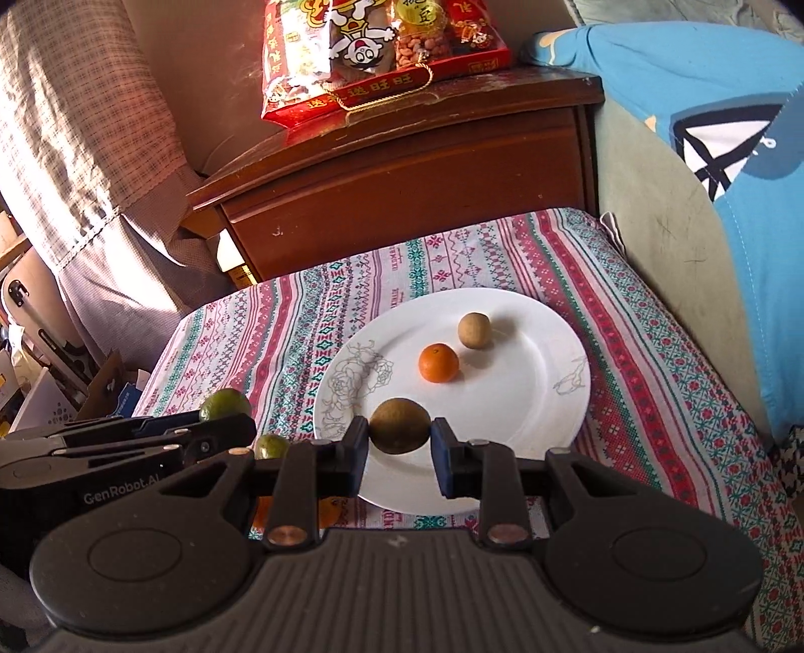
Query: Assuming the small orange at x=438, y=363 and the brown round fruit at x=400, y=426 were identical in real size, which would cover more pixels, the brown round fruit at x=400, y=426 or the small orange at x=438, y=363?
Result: The brown round fruit
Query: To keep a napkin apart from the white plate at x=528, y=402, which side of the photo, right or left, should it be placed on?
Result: Left
